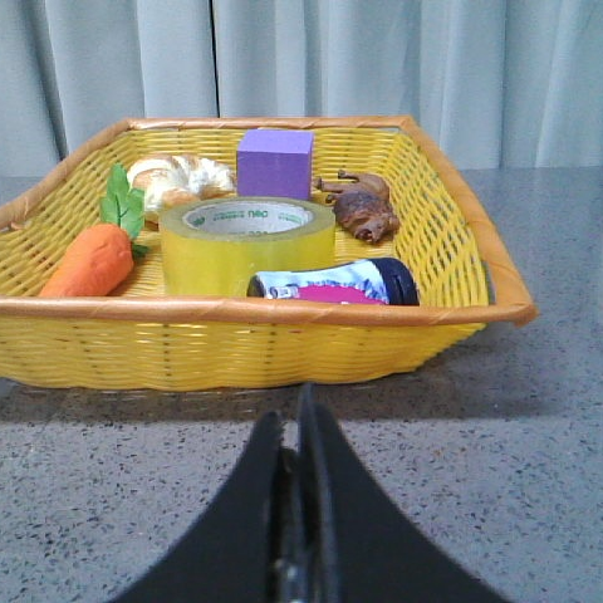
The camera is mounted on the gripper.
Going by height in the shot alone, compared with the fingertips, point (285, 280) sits higher.
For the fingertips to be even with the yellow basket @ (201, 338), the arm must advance 141 mm.
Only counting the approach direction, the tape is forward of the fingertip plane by 233 mm.
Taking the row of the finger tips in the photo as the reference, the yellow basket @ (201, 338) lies above it.
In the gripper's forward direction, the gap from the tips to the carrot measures 265 mm.
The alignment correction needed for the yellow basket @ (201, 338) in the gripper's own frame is 39 mm left and 42 mm down.
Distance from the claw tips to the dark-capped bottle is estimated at 187 mm.
